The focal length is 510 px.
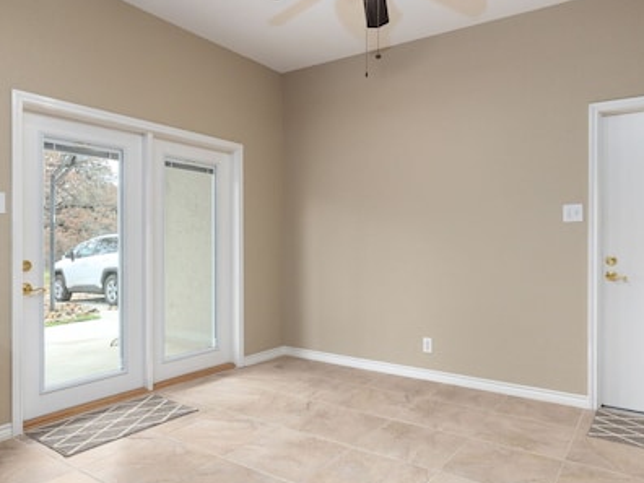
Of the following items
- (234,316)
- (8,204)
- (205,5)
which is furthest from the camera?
(234,316)

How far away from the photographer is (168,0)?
358cm

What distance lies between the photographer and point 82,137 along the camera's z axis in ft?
11.3

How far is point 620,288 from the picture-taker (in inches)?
136

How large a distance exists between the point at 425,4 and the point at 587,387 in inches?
113

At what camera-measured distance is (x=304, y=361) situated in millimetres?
4798

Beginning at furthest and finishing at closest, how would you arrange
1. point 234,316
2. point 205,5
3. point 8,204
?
point 234,316, point 205,5, point 8,204

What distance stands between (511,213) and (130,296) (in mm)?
2870

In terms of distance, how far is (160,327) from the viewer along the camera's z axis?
3.96m

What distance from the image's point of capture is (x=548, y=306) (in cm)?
364

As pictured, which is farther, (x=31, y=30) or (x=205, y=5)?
(x=205, y=5)

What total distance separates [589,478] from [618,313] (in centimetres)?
138

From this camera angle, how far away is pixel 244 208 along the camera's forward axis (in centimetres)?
465

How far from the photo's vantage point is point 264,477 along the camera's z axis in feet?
8.27

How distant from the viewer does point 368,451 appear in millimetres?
2833

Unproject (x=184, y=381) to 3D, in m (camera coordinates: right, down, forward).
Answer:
(-1.10, 1.12, 4.11)

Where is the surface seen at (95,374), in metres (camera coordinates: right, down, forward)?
(-1.58, 0.93, 3.57)

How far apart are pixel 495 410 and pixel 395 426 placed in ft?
2.52

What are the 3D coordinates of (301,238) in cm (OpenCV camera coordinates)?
(-20, -3, 495)

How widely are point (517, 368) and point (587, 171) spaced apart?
149 centimetres

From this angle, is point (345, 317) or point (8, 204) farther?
point (345, 317)

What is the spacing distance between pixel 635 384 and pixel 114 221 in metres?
3.76
